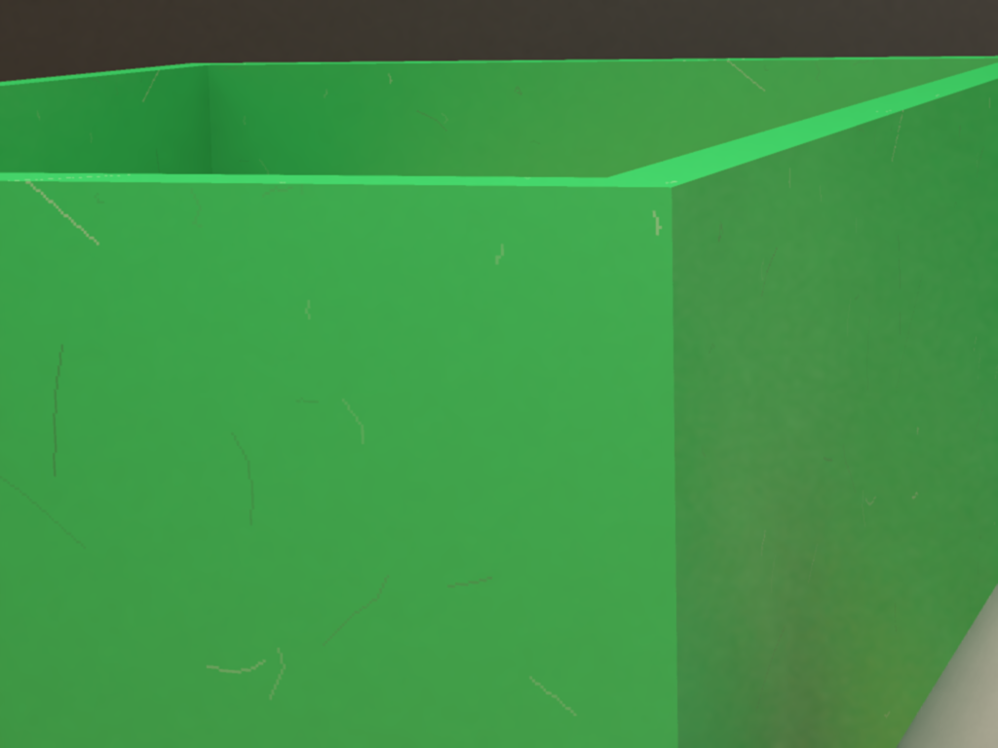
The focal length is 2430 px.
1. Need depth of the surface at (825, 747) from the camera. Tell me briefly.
The z-distance from the camera to the surface at (825, 747) is 390 millimetres.
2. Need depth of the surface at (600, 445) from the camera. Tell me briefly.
The z-distance from the camera to the surface at (600, 445) is 303 millimetres.
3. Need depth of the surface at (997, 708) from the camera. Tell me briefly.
The z-distance from the camera to the surface at (997, 708) is 339 millimetres.
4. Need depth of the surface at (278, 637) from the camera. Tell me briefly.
The z-distance from the camera to the surface at (278, 637) is 323 millimetres.
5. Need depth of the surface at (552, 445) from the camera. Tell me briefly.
The z-distance from the camera to the surface at (552, 445) is 305 millimetres.
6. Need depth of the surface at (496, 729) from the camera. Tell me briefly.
The z-distance from the camera to the surface at (496, 729) is 315 millimetres.
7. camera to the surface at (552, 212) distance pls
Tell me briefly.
The estimated depth of the surface at (552, 212) from the camera is 300 millimetres.
